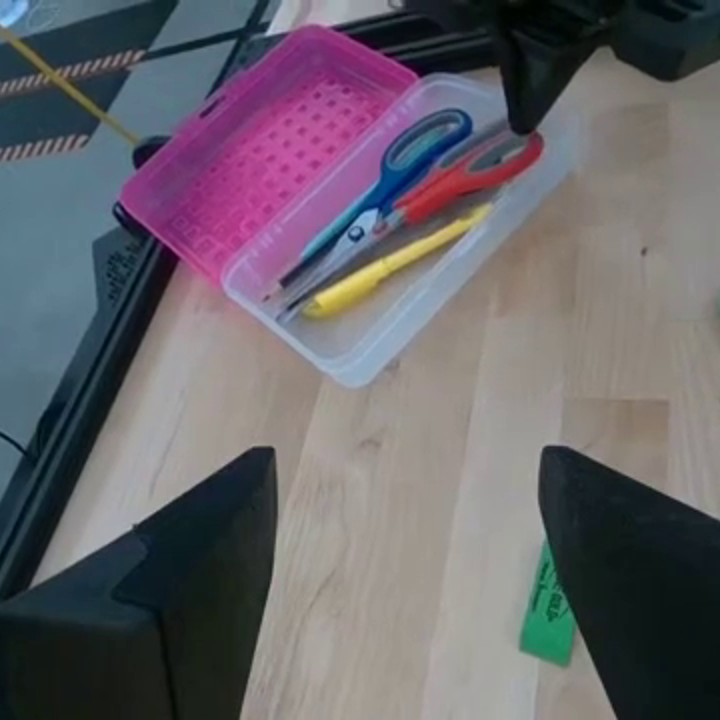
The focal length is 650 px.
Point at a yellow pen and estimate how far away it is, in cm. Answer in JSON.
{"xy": [337, 299], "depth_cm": 40.5}
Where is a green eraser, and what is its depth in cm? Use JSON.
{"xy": [551, 619], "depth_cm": 26.9}
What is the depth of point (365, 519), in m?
0.332
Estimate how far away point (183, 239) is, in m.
0.477
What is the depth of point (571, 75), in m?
0.327
